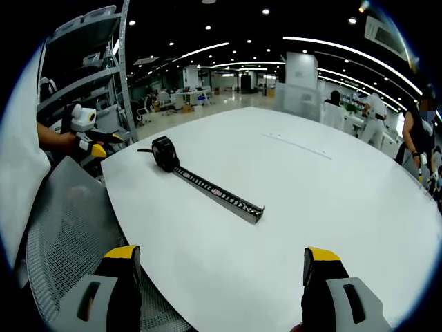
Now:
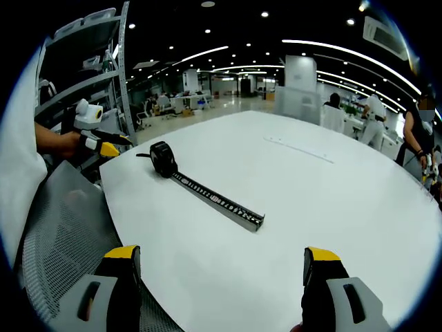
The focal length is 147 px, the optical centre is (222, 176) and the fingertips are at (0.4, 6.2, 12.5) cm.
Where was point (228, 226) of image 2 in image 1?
[228, 219]
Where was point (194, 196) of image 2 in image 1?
[195, 190]
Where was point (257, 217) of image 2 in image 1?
[257, 209]
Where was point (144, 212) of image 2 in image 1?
[147, 206]
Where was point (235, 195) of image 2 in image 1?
[237, 189]
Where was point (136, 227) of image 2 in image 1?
[138, 222]
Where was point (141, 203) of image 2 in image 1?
[143, 198]
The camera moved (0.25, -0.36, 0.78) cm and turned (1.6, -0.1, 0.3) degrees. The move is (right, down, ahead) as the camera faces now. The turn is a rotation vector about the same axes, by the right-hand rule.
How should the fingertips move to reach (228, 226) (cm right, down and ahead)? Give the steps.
Same point in image 1: (228, 219)
Lens distortion: small
Without the rotation = (228, 219) rotated by (-1.6, 0.1, -0.3) degrees = (229, 223)
Disparity in y = 223 - 226 = -3 px, too small to triangulate
Estimated depth ~ 22.7 cm
Right of the camera ~ 0.9 cm
Down from the camera ~ 8.1 cm
From the fingertips = (right, down, depth) - fingertips = (0.9, 8.1, 22.7) - (0.4, 6.2, 12.5) = (0.5, 1.9, 10.2) cm
Between the fingers? no
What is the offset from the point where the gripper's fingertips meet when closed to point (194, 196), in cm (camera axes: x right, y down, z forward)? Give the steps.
Same point in image 1: (195, 190)
Lens distortion: small
Without the rotation = (195, 190) rotated by (-1.6, 0.1, -0.3) degrees = (195, 194)
Disparity in y = 194 - 196 = -2 px, too small to triangulate
Estimated depth ~ 29.5 cm
Right of the camera ~ -5.8 cm
Down from the camera ~ 4.2 cm
From the fingertips = (right, down, depth) - fingertips = (-5.8, 4.2, 29.5) - (0.4, 6.2, 12.5) = (-6.2, -2.0, 17.0) cm
Between the fingers? no
